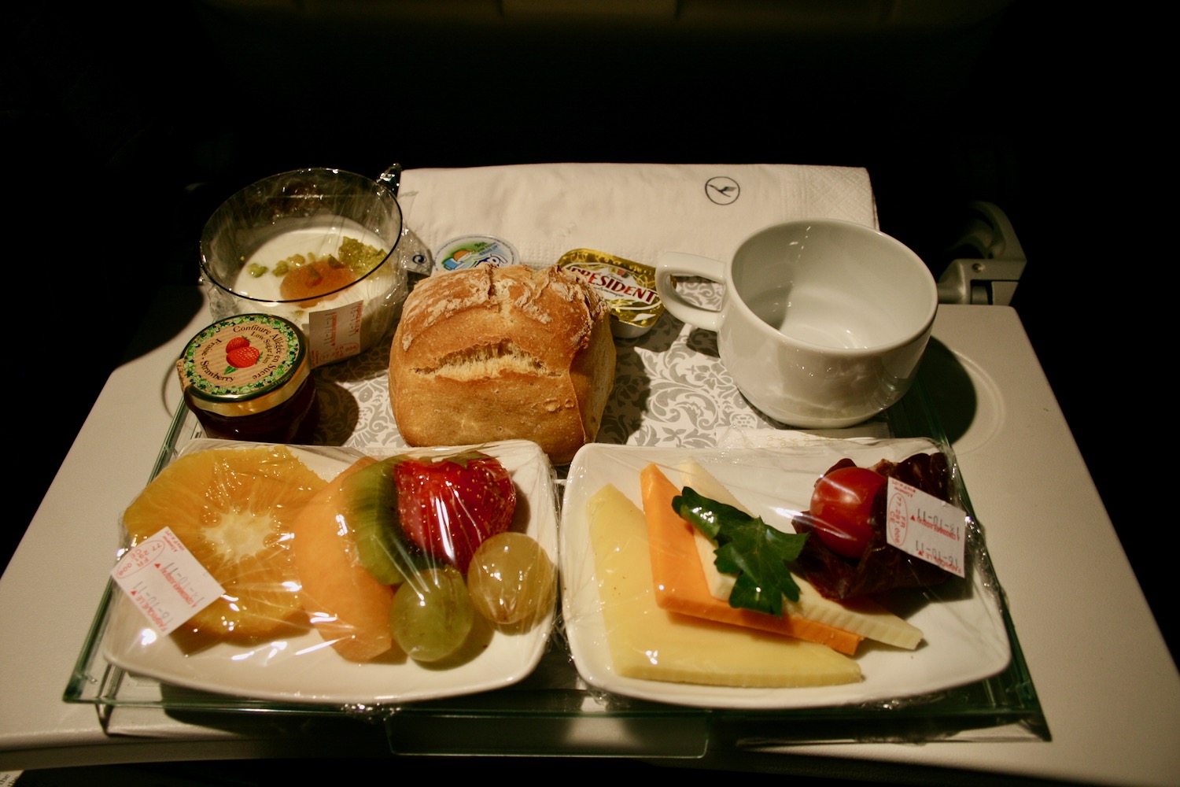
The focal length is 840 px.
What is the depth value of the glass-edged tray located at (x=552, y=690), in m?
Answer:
0.245 m.
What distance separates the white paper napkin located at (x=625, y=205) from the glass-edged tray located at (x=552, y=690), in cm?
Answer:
22.7 cm.
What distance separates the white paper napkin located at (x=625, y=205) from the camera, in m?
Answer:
0.389 m.
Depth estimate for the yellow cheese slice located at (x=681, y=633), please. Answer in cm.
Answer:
23.9 cm.
